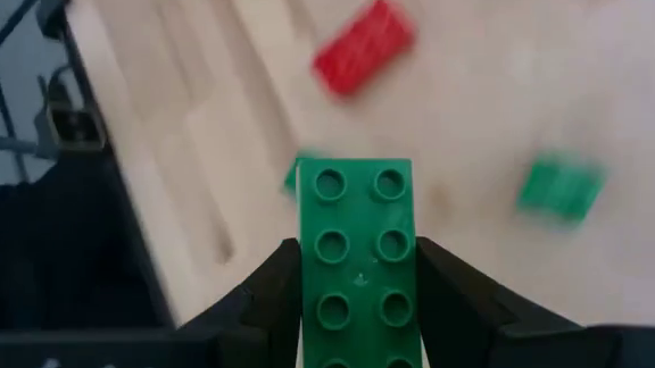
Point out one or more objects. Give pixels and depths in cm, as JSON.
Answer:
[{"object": "green block", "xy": [356, 274], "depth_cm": 9.6}]

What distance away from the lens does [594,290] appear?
0.20 meters

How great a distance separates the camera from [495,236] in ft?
0.72

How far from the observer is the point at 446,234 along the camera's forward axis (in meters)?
0.23

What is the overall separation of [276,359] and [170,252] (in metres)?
0.30

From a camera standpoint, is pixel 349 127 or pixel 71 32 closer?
pixel 349 127

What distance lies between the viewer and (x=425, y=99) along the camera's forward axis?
0.771 ft

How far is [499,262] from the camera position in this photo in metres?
0.22

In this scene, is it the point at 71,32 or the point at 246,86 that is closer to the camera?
the point at 246,86

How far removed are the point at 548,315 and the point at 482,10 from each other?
0.21 m

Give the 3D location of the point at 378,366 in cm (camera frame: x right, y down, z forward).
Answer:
(1.3, 4.6, 9.2)

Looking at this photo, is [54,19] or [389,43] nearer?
[389,43]

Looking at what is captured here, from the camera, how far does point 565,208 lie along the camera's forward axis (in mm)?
187

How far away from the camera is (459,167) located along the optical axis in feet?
0.75

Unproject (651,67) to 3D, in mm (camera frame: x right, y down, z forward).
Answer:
(161, -58, 188)

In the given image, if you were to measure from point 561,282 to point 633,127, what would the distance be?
0.291ft

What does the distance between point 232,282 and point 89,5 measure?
1.053ft

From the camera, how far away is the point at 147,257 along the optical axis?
35.1 cm
